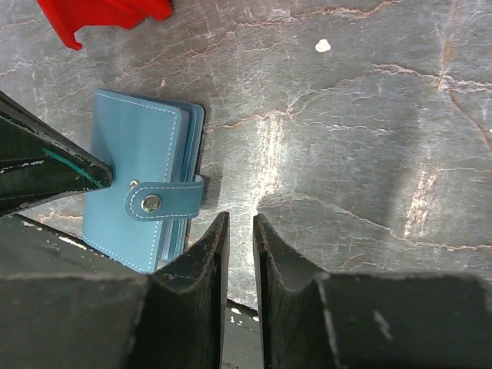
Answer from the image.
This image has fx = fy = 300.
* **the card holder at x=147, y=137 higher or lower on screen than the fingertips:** higher
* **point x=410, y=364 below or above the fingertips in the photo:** below
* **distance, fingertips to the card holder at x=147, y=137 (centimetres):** 7.4
